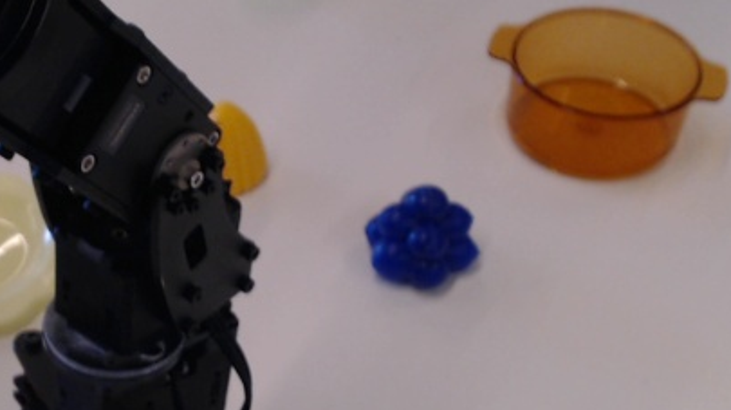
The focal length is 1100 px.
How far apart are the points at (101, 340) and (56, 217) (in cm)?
3.5
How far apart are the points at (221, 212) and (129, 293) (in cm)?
3.1
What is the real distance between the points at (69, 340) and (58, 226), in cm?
3.4
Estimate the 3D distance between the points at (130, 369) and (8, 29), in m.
0.128
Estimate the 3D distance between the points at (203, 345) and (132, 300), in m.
0.041
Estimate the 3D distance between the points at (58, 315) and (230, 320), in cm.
5.1
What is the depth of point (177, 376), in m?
0.318
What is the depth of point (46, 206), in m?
0.289
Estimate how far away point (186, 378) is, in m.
0.322
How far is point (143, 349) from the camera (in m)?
0.299
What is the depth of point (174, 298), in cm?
28.0
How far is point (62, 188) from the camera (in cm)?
29.0
